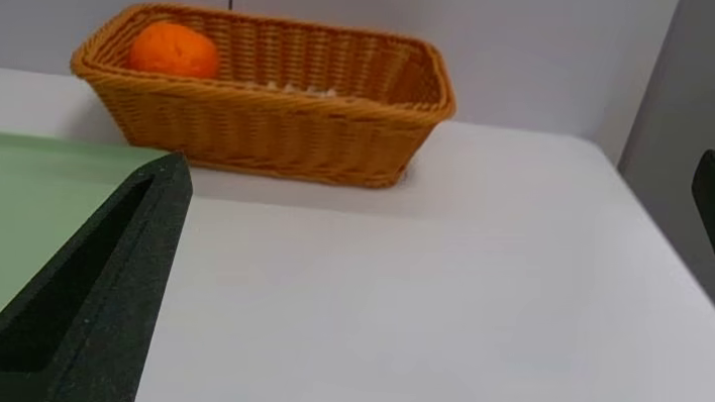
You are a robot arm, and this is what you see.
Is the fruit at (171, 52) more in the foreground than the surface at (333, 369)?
no

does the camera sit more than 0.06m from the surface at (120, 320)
yes

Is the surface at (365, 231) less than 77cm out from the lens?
yes

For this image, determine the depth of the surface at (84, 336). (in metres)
Looks like 0.077m.

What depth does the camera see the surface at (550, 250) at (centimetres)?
50.3cm.

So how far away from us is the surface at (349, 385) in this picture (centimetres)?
Looks like 36.1cm.

